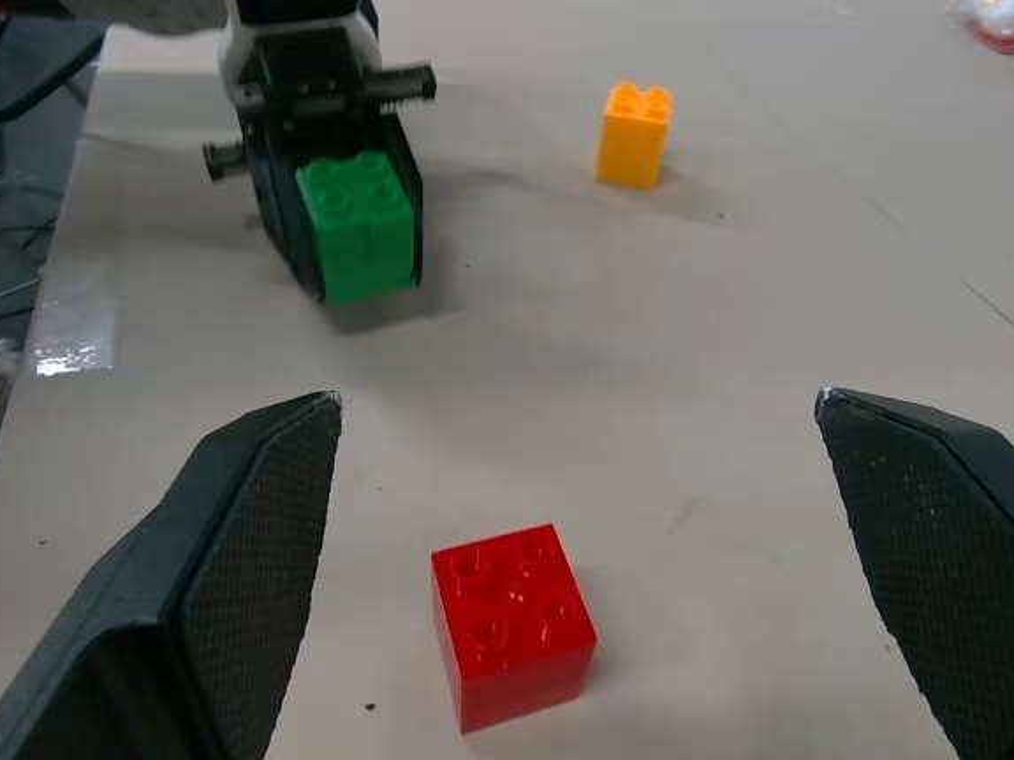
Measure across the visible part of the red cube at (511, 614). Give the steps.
Physical size: about 4.2 cm
Edge pixels: (492, 536), (535, 711)
Size in pixels = sqrt((535 - 492)^2 + (711 - 536)^2) = 180 px
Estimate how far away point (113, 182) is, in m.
0.310
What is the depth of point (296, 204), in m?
0.231
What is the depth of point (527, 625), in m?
0.148
